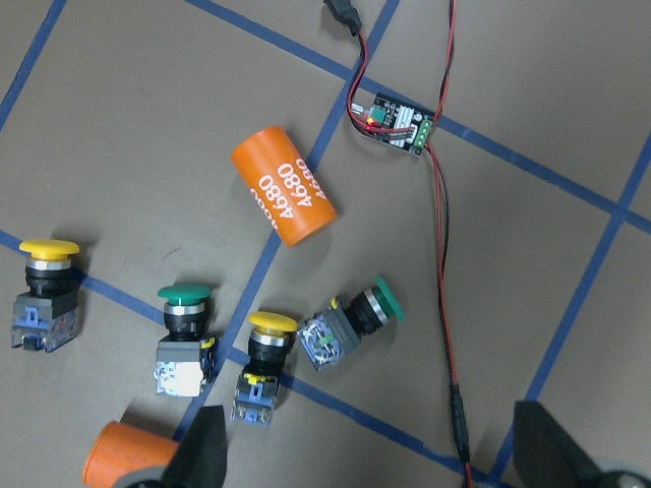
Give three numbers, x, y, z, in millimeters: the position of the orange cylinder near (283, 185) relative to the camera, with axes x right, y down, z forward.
-32, -43, 333
